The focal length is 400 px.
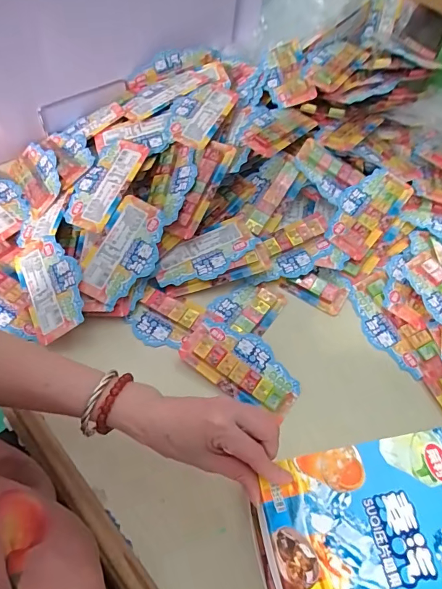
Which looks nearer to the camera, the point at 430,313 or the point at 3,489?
the point at 3,489

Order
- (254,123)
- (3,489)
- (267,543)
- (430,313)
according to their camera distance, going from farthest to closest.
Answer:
(254,123)
(430,313)
(267,543)
(3,489)

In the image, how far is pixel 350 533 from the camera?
323 mm

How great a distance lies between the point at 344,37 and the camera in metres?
0.687

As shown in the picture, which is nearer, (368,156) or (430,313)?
(430,313)

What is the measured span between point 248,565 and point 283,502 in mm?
108

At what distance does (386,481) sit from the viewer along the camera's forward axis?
0.346m

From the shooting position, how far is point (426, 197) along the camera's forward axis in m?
0.584

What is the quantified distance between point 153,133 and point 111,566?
529 mm

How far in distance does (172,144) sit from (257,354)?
32.1 centimetres

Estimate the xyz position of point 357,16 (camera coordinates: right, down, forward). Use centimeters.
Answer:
(22.7, -46.2, 66.8)

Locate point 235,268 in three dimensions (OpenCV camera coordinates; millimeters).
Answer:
(20, -35, 540)

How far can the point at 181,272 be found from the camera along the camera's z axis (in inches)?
21.26

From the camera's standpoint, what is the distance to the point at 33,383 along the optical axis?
345 millimetres

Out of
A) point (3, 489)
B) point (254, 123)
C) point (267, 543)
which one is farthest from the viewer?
point (254, 123)

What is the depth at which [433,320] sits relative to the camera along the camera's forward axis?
0.510 m

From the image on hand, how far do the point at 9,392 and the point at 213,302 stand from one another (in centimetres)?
26.8

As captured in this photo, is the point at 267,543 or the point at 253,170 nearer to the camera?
the point at 267,543

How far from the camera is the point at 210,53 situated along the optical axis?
25.52 inches

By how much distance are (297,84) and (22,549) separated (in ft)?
2.136

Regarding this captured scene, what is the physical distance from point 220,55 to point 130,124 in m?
0.209

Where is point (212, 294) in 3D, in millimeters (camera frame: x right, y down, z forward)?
(-11, 0, 538)

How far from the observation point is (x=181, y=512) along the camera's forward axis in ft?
1.349
